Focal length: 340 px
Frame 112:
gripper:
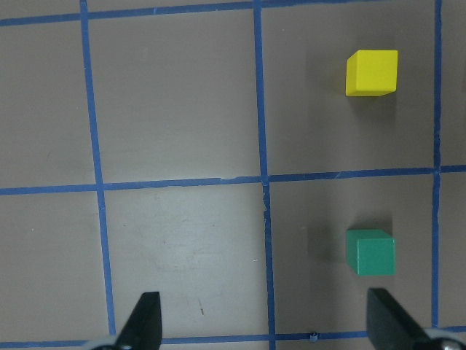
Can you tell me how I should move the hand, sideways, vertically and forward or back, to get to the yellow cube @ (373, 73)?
Right 15.6 cm / up 15.5 cm / forward 27.8 cm
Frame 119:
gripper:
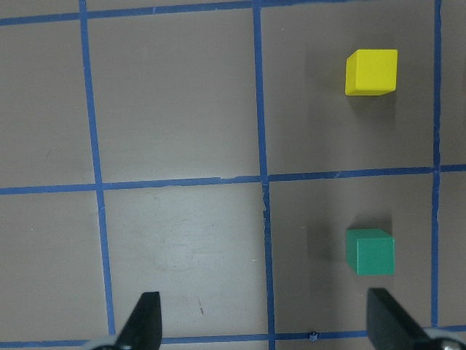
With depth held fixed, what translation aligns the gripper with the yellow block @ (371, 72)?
Right 15.4 cm / up 15.6 cm
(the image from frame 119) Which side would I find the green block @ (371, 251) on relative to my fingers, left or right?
Right
